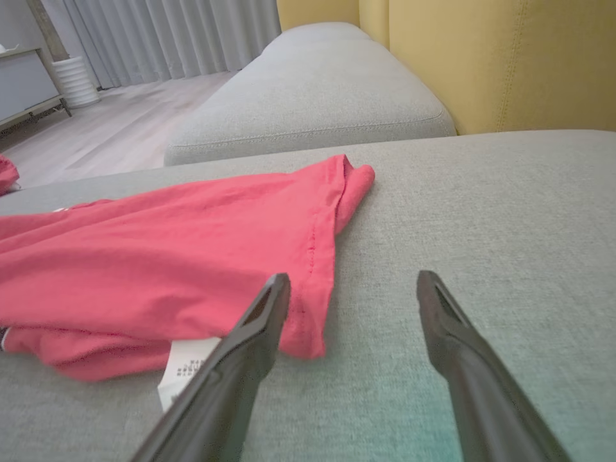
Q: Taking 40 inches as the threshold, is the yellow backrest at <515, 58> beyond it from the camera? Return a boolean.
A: False
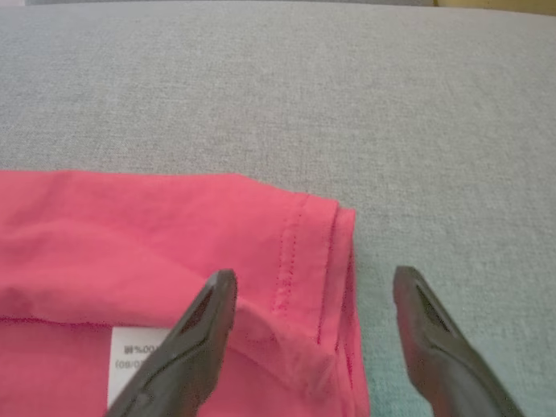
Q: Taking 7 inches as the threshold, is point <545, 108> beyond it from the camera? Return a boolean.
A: True
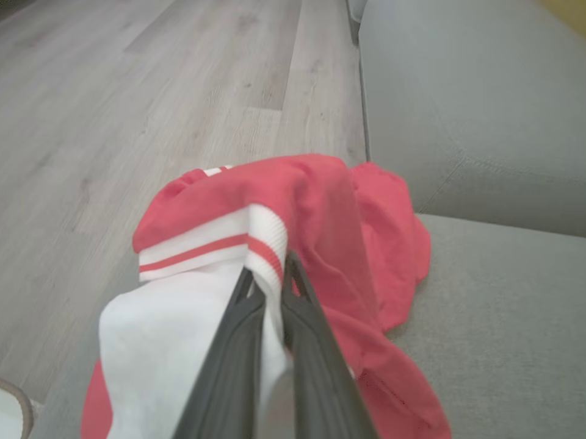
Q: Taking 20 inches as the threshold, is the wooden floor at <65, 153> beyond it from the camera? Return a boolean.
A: True
